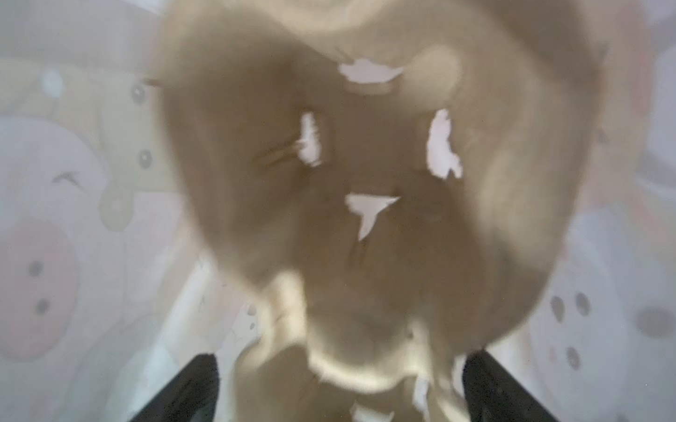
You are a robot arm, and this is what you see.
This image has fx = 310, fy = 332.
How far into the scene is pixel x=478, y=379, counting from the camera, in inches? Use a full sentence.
Relative to the camera, pixel x=478, y=379 sits at a depth of 3.5 inches.
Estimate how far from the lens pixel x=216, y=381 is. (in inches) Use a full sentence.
Pixel x=216, y=381 appears at a camera distance of 3.9 inches.
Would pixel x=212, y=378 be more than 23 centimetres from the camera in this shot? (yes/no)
No.
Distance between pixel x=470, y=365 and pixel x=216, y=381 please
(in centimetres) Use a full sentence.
The Euclidean distance from pixel x=470, y=365 to pixel x=216, y=381 measures 7.7 centimetres.
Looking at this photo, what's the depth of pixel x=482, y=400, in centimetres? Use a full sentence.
Pixel x=482, y=400 has a depth from the camera of 8.9 centimetres.
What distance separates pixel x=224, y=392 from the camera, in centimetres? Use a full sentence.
Pixel x=224, y=392 lies at roughly 22.5 centimetres from the camera.
